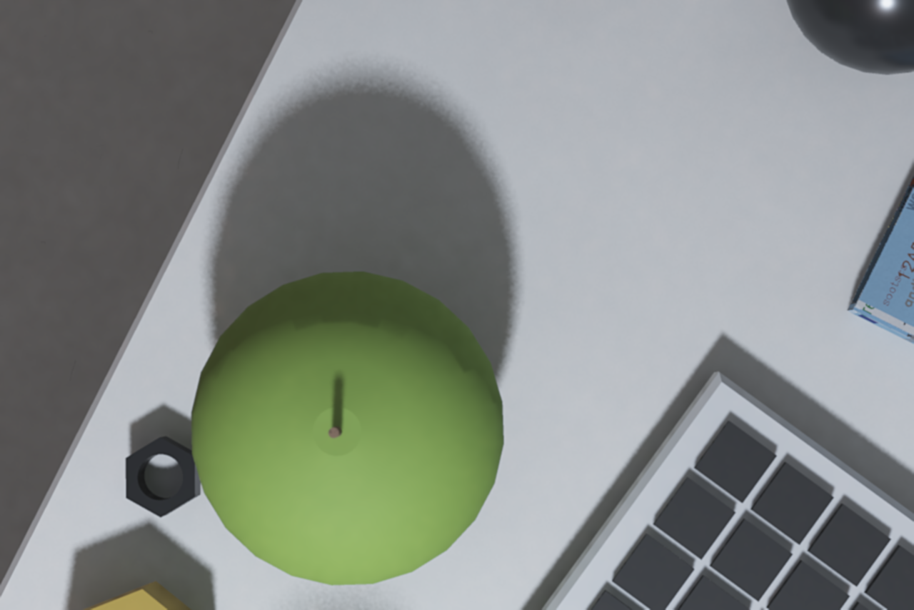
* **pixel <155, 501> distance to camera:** 0.493 m
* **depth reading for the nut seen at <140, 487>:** 0.494 m
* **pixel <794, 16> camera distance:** 0.479 m
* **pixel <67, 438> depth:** 1.269 m
